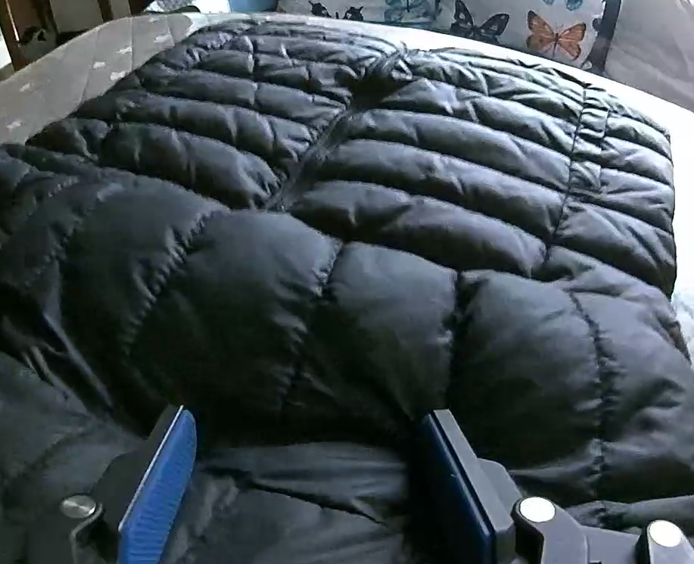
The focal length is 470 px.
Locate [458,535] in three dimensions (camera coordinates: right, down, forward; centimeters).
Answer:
(2.2, 4.8, 7.8)

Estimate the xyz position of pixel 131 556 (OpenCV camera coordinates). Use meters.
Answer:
(-0.033, 0.044, 0.059)

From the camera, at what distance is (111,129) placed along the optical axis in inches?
10.06

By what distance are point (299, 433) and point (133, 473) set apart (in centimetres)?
5.5

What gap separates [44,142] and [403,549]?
304 mm

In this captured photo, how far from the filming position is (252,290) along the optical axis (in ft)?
0.452

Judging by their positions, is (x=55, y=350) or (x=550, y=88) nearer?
(x=55, y=350)

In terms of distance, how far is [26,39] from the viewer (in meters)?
1.749

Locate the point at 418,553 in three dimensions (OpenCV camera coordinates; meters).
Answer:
(0.017, 0.059, 0.089)

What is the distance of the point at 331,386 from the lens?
0.127 m

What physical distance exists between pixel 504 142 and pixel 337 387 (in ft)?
0.600

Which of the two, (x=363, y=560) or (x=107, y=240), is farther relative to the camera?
(x=107, y=240)

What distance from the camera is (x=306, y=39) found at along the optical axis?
1.139 ft

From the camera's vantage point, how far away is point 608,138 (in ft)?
0.841

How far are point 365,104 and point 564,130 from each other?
131 mm

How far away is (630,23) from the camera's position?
3.498ft

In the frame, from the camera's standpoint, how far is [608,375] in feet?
0.376

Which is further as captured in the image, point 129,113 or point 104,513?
point 129,113

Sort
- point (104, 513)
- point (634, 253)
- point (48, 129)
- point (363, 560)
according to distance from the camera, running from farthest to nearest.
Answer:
point (48, 129) → point (634, 253) → point (363, 560) → point (104, 513)

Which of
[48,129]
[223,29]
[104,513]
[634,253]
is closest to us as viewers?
[104,513]

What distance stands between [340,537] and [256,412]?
45 millimetres

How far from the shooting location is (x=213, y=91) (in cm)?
28.6

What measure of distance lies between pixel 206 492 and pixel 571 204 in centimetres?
20.5
